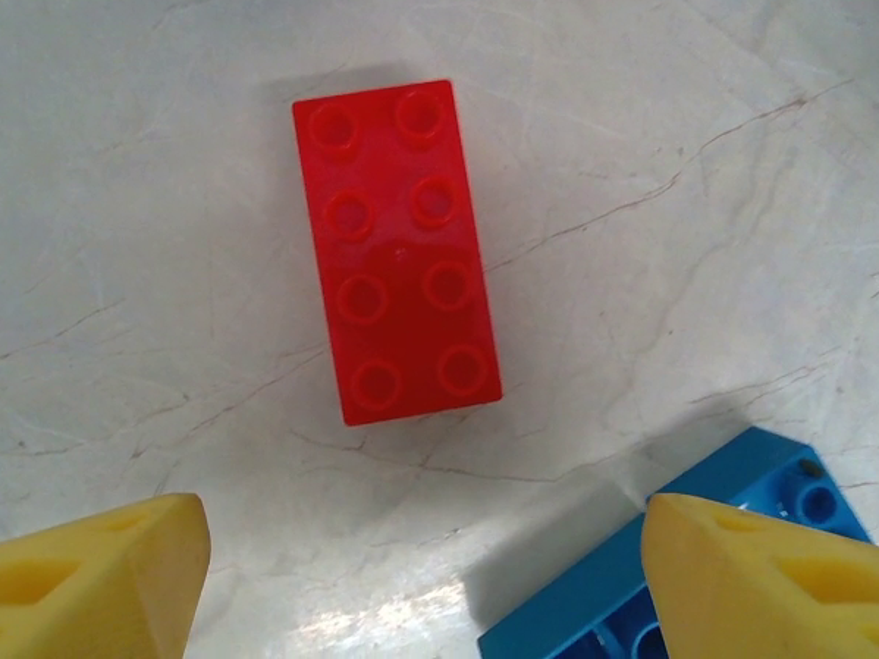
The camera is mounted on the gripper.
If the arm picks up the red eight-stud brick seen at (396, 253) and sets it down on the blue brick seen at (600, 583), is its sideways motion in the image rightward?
yes

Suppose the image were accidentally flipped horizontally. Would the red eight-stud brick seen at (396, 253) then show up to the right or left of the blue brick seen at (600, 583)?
right

